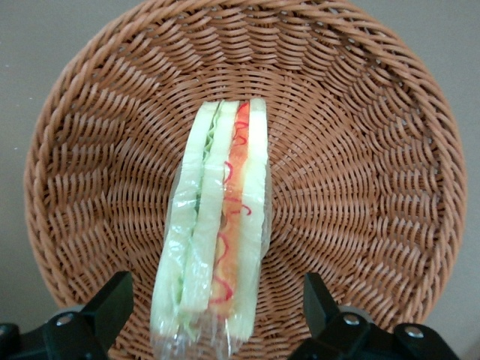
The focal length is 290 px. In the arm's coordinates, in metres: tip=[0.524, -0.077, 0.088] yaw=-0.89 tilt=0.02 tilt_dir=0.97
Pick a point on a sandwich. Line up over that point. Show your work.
Sandwich: at (221, 226)
Going straight down, the gripper lands at: (220, 277)
Gap right in the image ≈ 0.002 m
Gap up in the image ≈ 0.033 m
Image right, in the arm's axes = (cos(yaw), sin(yaw)) = (cos(-0.89), sin(-0.89)) = (0.629, -0.777)
Image up, in the arm's axes = (-sin(yaw), cos(yaw)) = (0.777, 0.629)
Move = gap right × image right + gap up × image up = 0.002 × (0.629, -0.777) + 0.033 × (0.777, 0.629) = (0.027, 0.019) m
Target = tip + move = (0.524, -0.077) + (0.027, 0.019) = (0.551, -0.058) m
Length of the move = √(0.027² + 0.019²) = 0.033 m
Already lined up (within 0.02 m)? 0.033 ≥ 0.02, so no
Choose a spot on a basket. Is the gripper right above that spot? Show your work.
Basket: at (360, 150)
Going straight down, the gripper lands at: (220, 277)
Gap right in the image ≈ 0.105 m
Gap up in the image ≈ 0.067 m
Image right, in the arm's axes = (cos(yaw), sin(yaw)) = (cos(-0.89), sin(-0.89)) = (0.629, -0.777)
Image up, in the arm's axes = (-sin(yaw), cos(yaw)) = (0.777, 0.629)
Move = gap right × image right + gap up × image up = 0.105 × (0.629, -0.777) + 0.067 × (0.777, 0.629) = (0.118, -0.039) m
Target = tip + move = (0.524, -0.077) + (0.118, -0.039) = (0.642, -0.116) m
Length of the move = √(0.118² + (-0.039)²) = 0.124 m
Lined up (within 0.02 m)? 0.124 ≥ 0.02, so no
